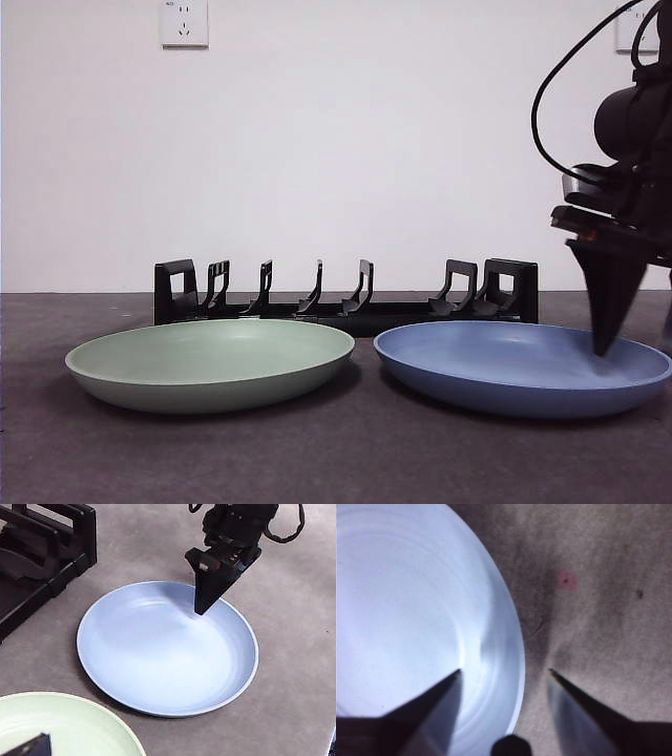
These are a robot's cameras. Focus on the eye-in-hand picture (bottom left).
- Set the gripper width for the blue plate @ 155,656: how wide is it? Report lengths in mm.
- 202 mm wide.
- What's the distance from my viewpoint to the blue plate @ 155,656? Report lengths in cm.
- Roughly 51 cm from the viewpoint.
